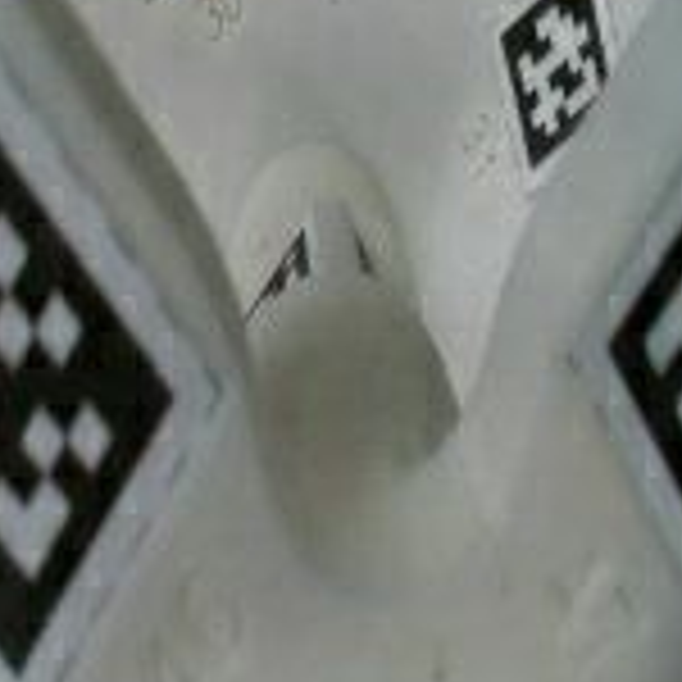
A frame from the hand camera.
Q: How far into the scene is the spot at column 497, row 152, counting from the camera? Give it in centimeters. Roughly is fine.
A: Approx. 17 centimetres
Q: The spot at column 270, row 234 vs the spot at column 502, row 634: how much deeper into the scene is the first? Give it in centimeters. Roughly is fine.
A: Approx. 9 centimetres
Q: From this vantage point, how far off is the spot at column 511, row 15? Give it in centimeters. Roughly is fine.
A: Approx. 16 centimetres
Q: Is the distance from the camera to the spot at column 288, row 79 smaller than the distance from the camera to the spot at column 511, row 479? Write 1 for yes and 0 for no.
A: 0
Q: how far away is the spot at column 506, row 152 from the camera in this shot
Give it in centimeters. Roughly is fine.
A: Approx. 17 centimetres
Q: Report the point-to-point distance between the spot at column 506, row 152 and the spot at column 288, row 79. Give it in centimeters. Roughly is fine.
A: Approx. 5 centimetres
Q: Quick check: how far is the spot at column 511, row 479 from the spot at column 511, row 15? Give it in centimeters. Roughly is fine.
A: Approx. 11 centimetres
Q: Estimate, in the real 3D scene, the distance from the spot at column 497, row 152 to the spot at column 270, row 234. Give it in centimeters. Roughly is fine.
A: Approx. 5 centimetres
